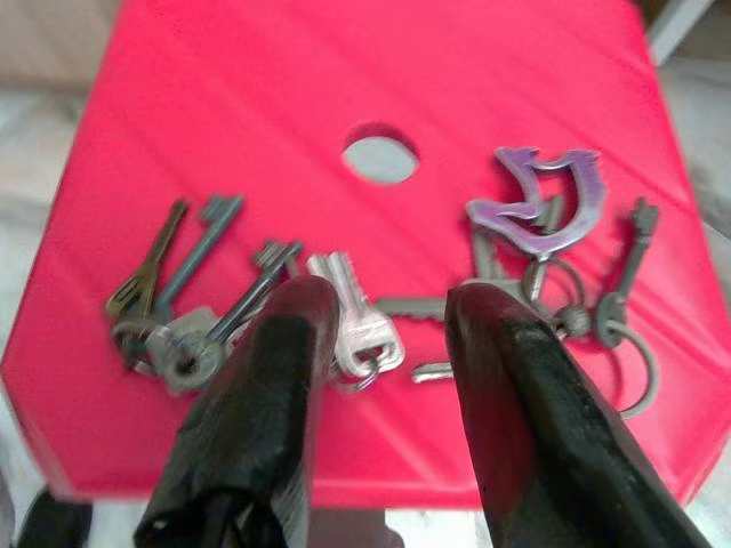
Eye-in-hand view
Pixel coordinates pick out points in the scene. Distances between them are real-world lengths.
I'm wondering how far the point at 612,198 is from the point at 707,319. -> The distance is about 5.8 cm.
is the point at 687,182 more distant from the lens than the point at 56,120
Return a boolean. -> False
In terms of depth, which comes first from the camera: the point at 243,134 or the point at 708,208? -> the point at 243,134
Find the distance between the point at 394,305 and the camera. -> 16.9 cm.
